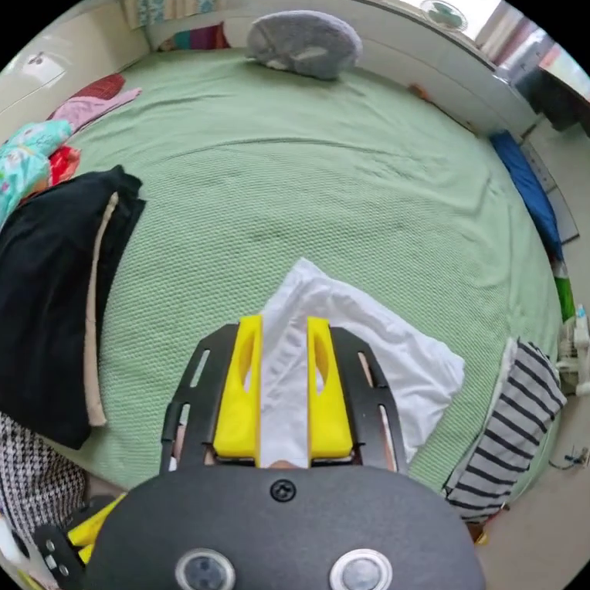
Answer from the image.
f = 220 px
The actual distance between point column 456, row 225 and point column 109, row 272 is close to six hundred fourteen millimetres.
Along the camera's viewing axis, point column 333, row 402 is sixty-nine millimetres out.
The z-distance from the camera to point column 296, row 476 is forty-one millimetres.
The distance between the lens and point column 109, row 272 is two hundred thirty-one millimetres.
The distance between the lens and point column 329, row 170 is three hundred fifty-eight millimetres.
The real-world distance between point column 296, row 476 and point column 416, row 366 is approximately two hundred seventy-seven millimetres.
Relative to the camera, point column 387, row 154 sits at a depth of four hundred twenty-four millimetres.
